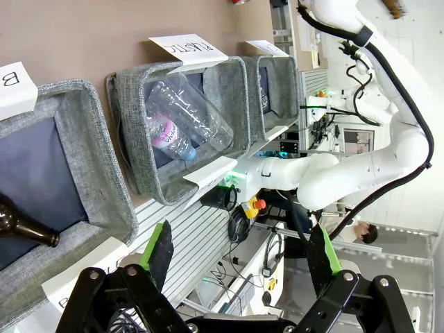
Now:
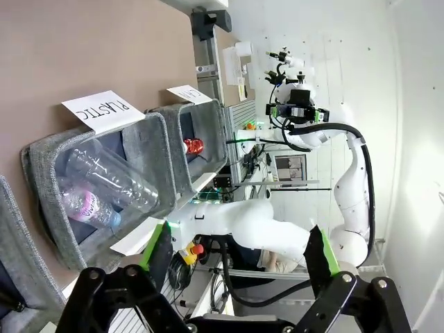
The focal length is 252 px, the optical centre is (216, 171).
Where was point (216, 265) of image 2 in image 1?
[275, 224]
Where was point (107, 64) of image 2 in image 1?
[191, 11]
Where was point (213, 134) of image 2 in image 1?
[287, 90]
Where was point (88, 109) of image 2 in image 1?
[175, 45]
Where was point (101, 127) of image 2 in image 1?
[188, 59]
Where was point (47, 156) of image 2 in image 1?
[136, 77]
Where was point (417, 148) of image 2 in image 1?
out of view
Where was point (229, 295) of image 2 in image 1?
[282, 257]
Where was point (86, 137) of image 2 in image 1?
[174, 66]
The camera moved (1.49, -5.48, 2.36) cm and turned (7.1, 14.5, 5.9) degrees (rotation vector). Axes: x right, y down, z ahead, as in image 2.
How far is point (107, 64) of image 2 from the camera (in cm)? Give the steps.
Match in image 1: (191, 11)
Lens distortion: too large to triangulate
Depth by eye ≈ 45.0 cm
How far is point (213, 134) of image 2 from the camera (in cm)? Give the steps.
Match in image 1: (287, 90)
Lens distortion: too large to triangulate
Depth by eye ≈ 78.6 cm
